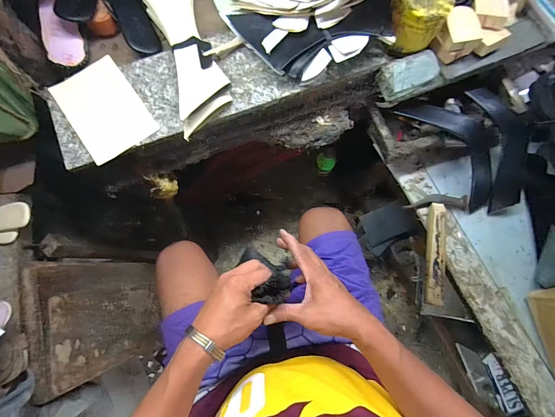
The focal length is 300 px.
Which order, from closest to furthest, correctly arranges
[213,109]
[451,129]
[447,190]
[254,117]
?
1. [213,109]
2. [254,117]
3. [451,129]
4. [447,190]

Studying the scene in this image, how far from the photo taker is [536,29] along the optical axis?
1.833 ft

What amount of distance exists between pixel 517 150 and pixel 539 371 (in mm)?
434

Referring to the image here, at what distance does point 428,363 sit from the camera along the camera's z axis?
1.04 metres

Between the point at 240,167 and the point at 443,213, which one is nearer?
the point at 443,213

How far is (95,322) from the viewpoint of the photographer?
67.0 cm

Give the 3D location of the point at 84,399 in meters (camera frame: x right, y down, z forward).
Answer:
(-0.398, 0.393, 0.620)

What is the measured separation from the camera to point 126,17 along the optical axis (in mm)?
525

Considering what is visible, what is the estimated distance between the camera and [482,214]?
64.4 centimetres

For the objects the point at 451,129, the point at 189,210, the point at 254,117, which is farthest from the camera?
the point at 189,210

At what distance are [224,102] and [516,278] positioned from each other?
671 millimetres

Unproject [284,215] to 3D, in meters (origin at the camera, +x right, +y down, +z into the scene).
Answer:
(0.026, 0.028, 1.148)

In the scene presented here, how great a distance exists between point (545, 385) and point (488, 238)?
294 millimetres

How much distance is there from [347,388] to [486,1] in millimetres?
689

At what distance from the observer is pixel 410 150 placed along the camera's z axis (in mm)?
587

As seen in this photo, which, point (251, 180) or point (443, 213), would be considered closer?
point (443, 213)

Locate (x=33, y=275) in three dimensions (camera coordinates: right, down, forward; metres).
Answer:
(-0.460, 0.126, 0.566)

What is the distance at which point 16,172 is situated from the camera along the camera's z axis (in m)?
0.61

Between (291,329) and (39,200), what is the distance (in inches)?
32.15

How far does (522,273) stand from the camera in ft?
2.03

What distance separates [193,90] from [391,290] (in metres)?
0.93

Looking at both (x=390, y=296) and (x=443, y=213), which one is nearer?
(x=443, y=213)

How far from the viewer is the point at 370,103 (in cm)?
65.3
